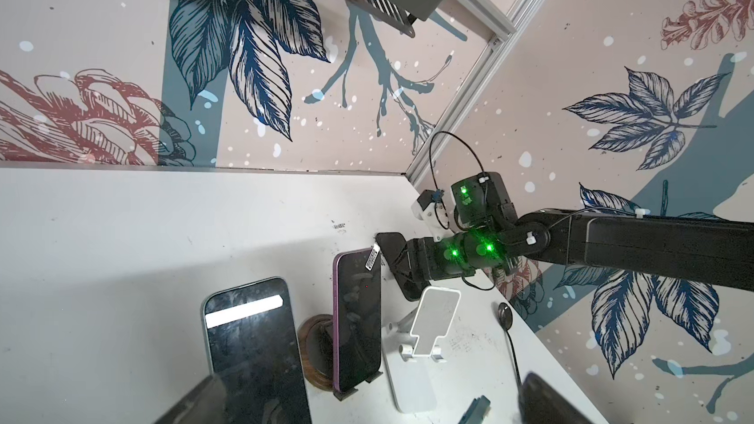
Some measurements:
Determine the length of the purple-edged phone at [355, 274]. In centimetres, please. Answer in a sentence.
Physically, the purple-edged phone at [355, 274] is about 14.4 centimetres in length.
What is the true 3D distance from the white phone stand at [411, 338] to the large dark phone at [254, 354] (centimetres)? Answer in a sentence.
From the white phone stand at [411, 338] to the large dark phone at [254, 354] it is 22.8 centimetres.
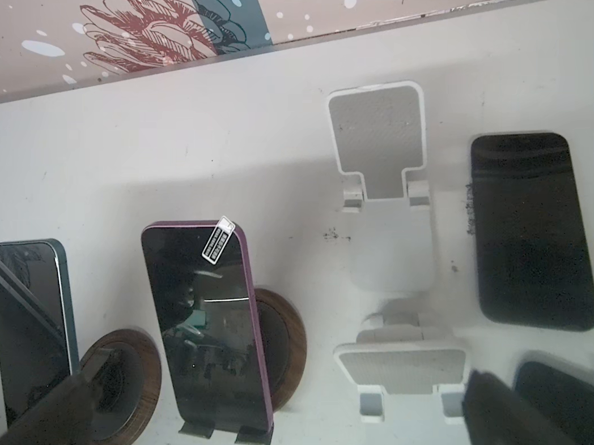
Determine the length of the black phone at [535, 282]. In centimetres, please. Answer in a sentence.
Physically, the black phone at [535, 282] is about 14.7 centimetres in length.
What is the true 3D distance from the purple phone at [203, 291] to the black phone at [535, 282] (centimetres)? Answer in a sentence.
From the purple phone at [203, 291] to the black phone at [535, 282] it is 23.4 centimetres.
